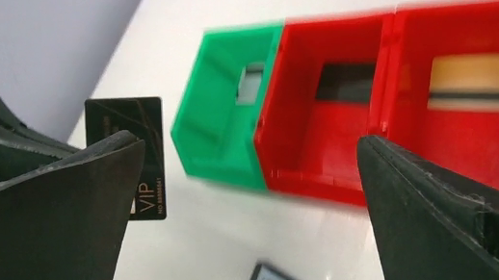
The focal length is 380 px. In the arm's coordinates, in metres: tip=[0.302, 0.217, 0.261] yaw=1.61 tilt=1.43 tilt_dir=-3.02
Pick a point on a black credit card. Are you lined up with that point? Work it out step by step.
Black credit card: pixel (149, 121)
Going straight down, the gripper lands at: (404, 240)
Gap right in the picture ≈ -0.106 m
Gap up in the picture ≈ 0.054 m
Picture right, in the arm's axes = (cos(yaw), sin(yaw)) = (cos(1.61), sin(1.61)) = (-0.039, 0.999)
Picture up, in the arm's axes = (-sin(yaw), cos(yaw)) = (-0.999, -0.039)
Move = gap right * picture right + gap up * picture up = -0.106 * (-0.039, 0.999) + 0.054 * (-0.999, -0.039) = (-0.050, -0.108) m
New position = tip + move = (0.302, 0.217) + (-0.050, -0.108) = (0.252, 0.109) m
Length of the move = sqrt((-0.050)^2 + (-0.108)^2) = 0.119 m
Lined up (within 0.02 m)? 0.119 >= 0.02, so no
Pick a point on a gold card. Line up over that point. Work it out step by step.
Gold card: pixel (483, 81)
Going straight down, the gripper lands at: (404, 240)
Gap right in the picture ≈ 0.097 m
Gap up in the picture ≈ 0.126 m
Picture right, in the arm's axes = (cos(yaw), sin(yaw)) = (cos(1.61), sin(1.61)) = (-0.039, 0.999)
Picture up, in the arm's axes = (-sin(yaw), cos(yaw)) = (-0.999, -0.039)
Move = gap right * picture right + gap up * picture up = 0.097 * (-0.039, 0.999) + 0.126 * (-0.999, -0.039) = (-0.130, 0.092) m
New position = tip + move = (0.302, 0.217) + (-0.130, 0.092) = (0.172, 0.309) m
Length of the move = sqrt((-0.130)^2 + 0.092^2) = 0.159 m
Lined up already (within 0.02 m)? 0.159 >= 0.02, so no
